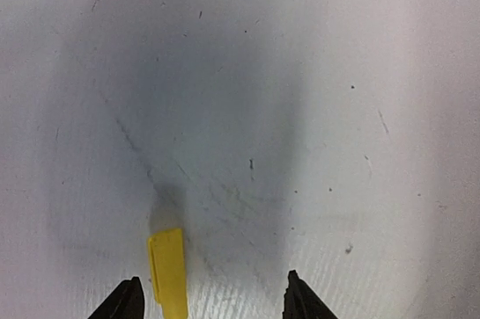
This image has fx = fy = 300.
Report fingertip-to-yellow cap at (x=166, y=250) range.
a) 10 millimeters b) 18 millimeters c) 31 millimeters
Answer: c) 31 millimeters
